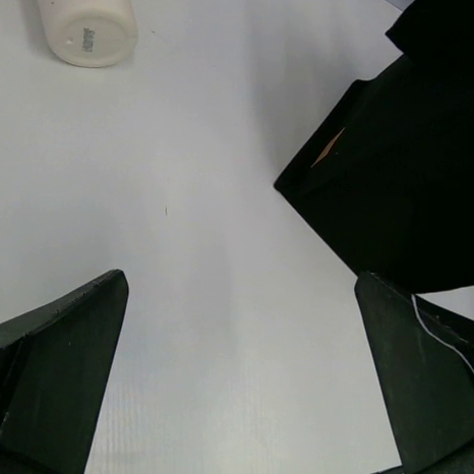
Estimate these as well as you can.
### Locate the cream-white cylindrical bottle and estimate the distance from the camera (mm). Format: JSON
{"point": [86, 21], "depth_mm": 287}

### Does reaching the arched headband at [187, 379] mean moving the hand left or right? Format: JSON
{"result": null}

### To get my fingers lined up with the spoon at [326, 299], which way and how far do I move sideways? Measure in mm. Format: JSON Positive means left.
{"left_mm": null}

